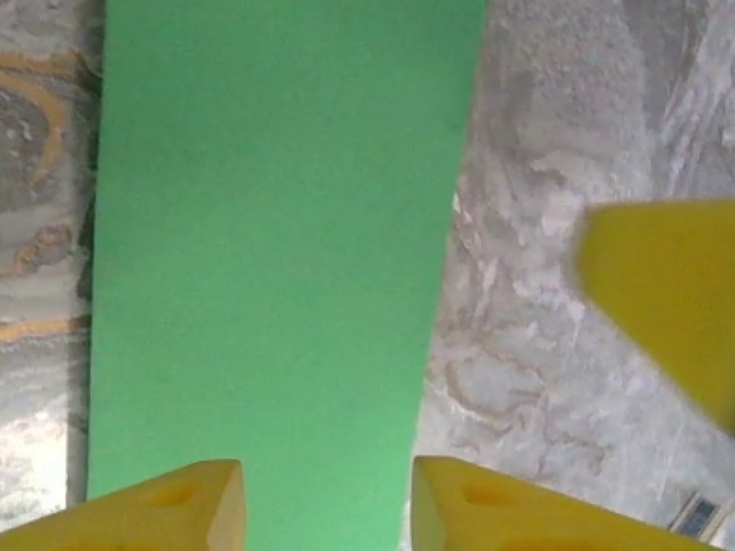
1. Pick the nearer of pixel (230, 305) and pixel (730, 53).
pixel (230, 305)
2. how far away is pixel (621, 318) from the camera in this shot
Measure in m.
0.128
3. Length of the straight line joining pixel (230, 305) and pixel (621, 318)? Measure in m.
0.072
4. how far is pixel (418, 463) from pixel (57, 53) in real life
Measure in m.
0.078
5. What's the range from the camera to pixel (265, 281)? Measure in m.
0.151
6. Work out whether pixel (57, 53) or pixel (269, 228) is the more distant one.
pixel (269, 228)
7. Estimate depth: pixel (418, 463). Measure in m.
0.088
